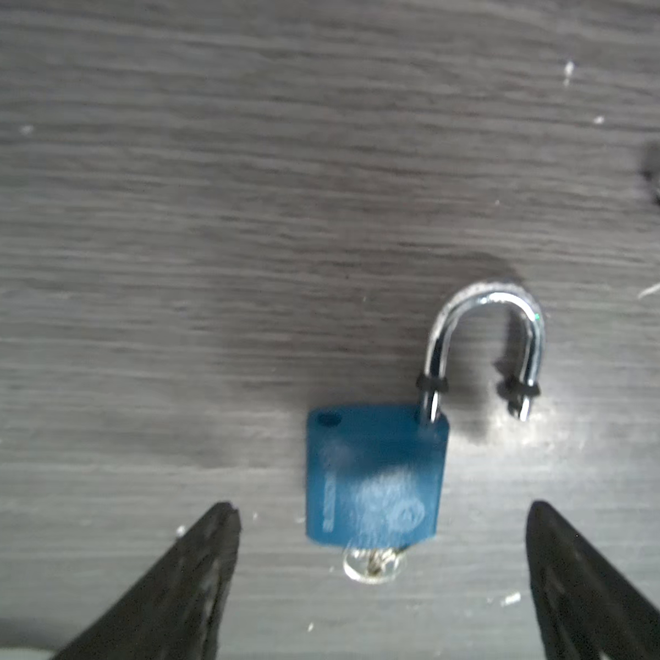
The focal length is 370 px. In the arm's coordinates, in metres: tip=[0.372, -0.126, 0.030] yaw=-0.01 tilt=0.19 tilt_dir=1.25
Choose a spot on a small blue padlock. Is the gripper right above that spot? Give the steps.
Small blue padlock: pixel (375, 474)
Where the gripper would land: (372, 512)
Error right in the image ≈ 0.001 m
Error up in the image ≈ 0.012 m
Image right, in the arm's axes = (cos(yaw), sin(yaw)) = (cos(-0.01), sin(-0.01)) = (1.000, -0.010)
Image up, in the arm's axes = (-sin(yaw), cos(yaw)) = (0.010, 1.000)
Move = error right × image right + error up × image up = 0.001 × (1.000, -0.010) + 0.012 × (0.010, 1.000) = (0.001, 0.012) m
Target = tip + move = (0.372, -0.126) + (0.001, 0.012) = (0.373, -0.114) m
Distance to move = √(0.001² + 0.012²) = 0.012 m
Lined up (within 0.02 m)? 0.012 < 0.02, so yes
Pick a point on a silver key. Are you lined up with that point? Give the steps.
Silver key: pixel (375, 562)
Where the gripper would land: (372, 512)
Error right in the image ≈ 0.001 m
Error up in the image ≈ -0.032 m
Image right, in the arm's axes = (cos(yaw), sin(yaw)) = (cos(-0.01), sin(-0.01)) = (1.000, -0.010)
Image up, in the arm's axes = (-sin(yaw), cos(yaw)) = (0.010, 1.000)
Move = error right × image right + error up × image up = 0.001 × (1.000, -0.010) + (-0.032) × (0.010, 1.000) = (0.001, -0.032) m
Target = tip + move = (0.372, -0.126) + (0.001, -0.032) = (0.373, -0.158) m
Distance to move = √(0.001² + (-0.032)²) = 0.032 m
Lined up (within 0.02 m)? 0.032 ≥ 0.02, so no
